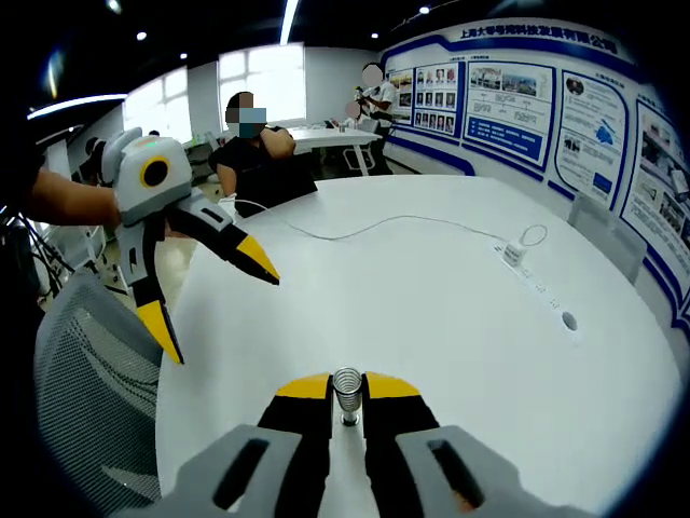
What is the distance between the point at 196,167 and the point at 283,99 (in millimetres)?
2027

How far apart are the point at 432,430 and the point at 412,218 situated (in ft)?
1.543

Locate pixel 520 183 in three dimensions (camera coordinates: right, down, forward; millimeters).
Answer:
(1684, -818, 1657)

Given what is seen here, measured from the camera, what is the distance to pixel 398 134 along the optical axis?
3535 millimetres

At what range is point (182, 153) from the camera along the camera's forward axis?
135 millimetres

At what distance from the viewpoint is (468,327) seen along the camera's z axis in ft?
0.829

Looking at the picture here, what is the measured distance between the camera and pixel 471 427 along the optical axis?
0.508 ft

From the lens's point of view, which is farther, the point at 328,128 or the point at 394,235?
the point at 328,128

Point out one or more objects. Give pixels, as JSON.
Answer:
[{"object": "spring", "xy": [347, 401]}]

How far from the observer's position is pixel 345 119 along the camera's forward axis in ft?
12.481

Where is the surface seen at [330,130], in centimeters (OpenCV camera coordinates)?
(-23.2, -171.0, 246.4)

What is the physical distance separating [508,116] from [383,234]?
7.586 feet

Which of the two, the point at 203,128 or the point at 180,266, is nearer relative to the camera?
the point at 180,266

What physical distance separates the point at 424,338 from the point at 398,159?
4.244 meters

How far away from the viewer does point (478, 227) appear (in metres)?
0.464

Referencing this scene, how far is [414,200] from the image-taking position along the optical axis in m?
0.566

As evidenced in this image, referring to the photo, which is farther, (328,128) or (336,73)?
(336,73)

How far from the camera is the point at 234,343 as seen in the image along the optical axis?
0.234 m
